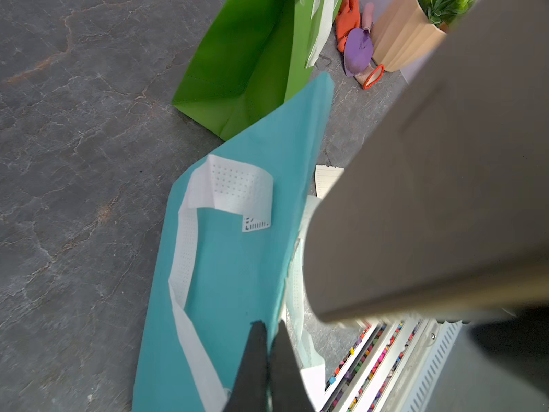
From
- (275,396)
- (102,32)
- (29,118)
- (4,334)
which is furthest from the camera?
(102,32)

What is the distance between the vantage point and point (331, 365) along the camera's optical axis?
345 millimetres

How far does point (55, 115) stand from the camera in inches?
9.86

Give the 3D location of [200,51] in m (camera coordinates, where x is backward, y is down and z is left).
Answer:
(-0.216, -0.138, 0.071)

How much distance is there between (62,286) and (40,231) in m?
0.058

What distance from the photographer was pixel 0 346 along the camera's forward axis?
0.656 feet

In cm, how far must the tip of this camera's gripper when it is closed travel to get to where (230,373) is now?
2.6

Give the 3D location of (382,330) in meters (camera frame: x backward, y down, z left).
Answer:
(-0.415, 0.202, -0.185)

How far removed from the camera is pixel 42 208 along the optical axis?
0.757 ft

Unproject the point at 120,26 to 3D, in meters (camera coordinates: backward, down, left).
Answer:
(-0.303, -0.230, 0.212)

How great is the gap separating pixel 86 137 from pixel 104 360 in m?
0.232

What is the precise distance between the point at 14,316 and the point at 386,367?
49.1 centimetres

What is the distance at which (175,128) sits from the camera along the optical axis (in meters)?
0.310

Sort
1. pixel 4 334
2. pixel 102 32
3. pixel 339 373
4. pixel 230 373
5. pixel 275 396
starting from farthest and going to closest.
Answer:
pixel 339 373
pixel 102 32
pixel 4 334
pixel 230 373
pixel 275 396

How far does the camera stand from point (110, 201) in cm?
26.0

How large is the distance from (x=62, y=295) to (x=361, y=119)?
53.6cm

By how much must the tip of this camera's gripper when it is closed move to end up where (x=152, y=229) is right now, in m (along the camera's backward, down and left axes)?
(-0.178, -0.023, 0.143)

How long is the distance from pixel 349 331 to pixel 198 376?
31.1 cm

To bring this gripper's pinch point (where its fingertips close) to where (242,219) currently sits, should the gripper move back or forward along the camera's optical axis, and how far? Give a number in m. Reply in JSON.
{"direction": "forward", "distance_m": 0.028}

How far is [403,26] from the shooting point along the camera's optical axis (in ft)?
1.508

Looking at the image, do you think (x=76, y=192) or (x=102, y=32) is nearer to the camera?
(x=76, y=192)

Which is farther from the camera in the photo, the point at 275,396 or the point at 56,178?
the point at 56,178

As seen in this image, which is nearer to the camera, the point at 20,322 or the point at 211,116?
the point at 20,322

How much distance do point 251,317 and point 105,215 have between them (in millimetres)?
241

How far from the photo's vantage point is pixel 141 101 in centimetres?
29.6

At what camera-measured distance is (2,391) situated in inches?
7.70

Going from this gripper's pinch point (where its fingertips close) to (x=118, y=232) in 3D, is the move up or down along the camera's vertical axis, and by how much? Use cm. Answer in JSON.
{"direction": "up", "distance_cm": 2.0}
